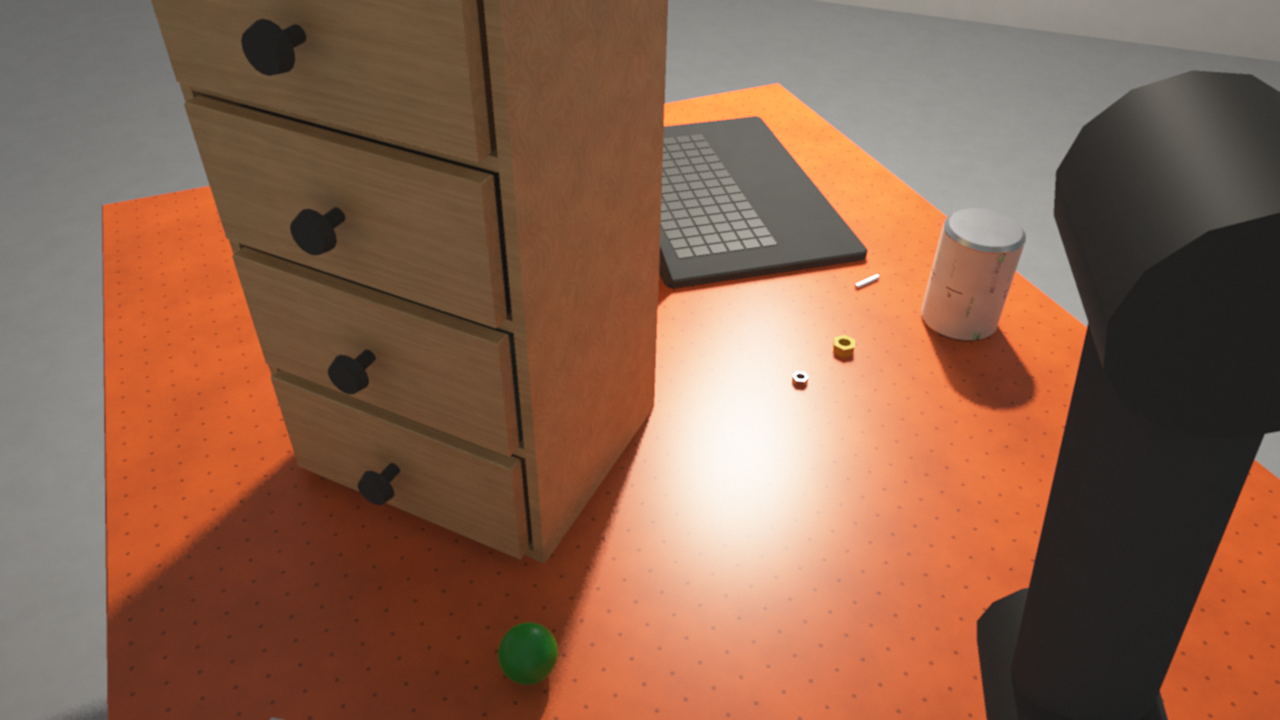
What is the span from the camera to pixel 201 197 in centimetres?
110.7

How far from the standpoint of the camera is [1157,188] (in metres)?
0.26

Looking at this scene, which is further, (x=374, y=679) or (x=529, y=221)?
(x=374, y=679)

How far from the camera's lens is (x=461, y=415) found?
62.9 centimetres

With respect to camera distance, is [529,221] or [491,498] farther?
[491,498]

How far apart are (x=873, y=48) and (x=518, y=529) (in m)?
3.05

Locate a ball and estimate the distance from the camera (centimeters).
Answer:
(527, 653), 61.3 centimeters

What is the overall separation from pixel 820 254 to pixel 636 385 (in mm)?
330

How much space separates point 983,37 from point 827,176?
2.65 metres

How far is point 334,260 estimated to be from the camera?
0.59m

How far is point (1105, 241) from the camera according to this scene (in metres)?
0.27

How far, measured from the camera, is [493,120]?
1.625ft

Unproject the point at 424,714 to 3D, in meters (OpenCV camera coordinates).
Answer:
(-0.141, 0.232, 0.619)

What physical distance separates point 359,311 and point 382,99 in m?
0.16

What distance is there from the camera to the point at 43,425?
6.057 feet

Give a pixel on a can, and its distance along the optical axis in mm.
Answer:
[972, 273], 870 mm

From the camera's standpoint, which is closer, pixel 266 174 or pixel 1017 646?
pixel 1017 646

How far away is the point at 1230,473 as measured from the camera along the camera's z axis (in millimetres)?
308

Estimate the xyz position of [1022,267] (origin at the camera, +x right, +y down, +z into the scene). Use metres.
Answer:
(0.932, -0.225, 2.311)
